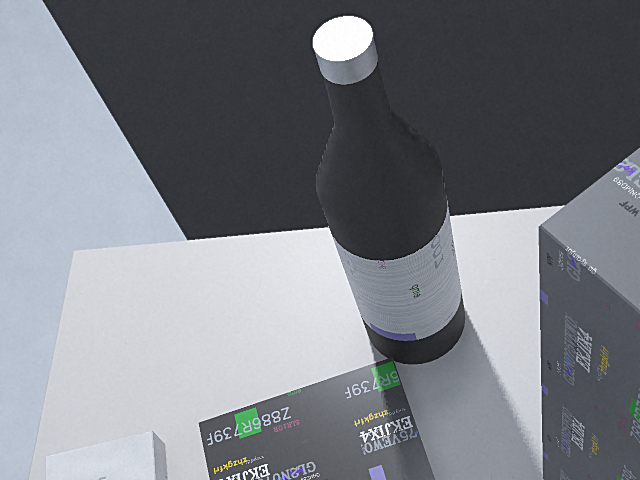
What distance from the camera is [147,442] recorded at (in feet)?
2.19

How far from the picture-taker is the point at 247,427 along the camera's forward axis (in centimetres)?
67.7

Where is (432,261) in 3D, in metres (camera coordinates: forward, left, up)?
(0.581, -0.070, -0.013)

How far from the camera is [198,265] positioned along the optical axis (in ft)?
2.54

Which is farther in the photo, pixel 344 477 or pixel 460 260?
pixel 460 260

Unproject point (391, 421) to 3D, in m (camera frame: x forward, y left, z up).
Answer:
(0.656, -0.051, -0.128)

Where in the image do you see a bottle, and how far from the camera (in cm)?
(386, 205), 52.5 cm

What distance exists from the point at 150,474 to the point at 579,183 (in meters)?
0.60

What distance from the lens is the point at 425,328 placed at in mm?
642

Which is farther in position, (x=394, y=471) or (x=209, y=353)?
(x=209, y=353)

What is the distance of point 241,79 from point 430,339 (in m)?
0.36

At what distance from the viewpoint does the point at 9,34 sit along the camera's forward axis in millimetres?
2297

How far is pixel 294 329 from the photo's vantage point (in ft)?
2.37

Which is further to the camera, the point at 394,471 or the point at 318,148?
the point at 318,148

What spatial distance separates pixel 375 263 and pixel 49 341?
1346mm

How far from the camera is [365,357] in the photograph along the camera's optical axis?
27.47 inches

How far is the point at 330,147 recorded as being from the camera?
524mm

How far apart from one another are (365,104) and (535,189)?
0.60m
